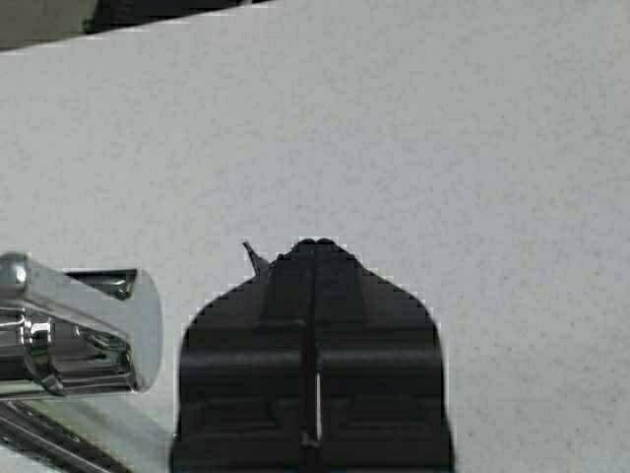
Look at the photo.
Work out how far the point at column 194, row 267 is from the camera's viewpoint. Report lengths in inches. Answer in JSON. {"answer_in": 16.8}
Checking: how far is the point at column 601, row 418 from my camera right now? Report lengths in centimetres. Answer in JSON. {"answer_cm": 31.3}
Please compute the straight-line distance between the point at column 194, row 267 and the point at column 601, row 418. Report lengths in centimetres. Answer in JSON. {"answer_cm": 26.4}
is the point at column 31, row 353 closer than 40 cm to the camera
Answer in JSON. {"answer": true}
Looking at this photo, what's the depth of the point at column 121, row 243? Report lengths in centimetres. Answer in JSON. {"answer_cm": 45.5}
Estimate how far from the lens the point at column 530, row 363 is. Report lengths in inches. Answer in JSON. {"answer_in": 13.3}
